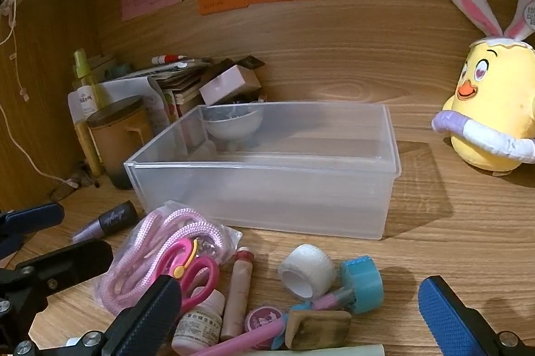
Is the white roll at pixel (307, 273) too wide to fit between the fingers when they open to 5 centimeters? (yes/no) no
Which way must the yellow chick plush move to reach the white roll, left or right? left
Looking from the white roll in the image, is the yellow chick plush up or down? up
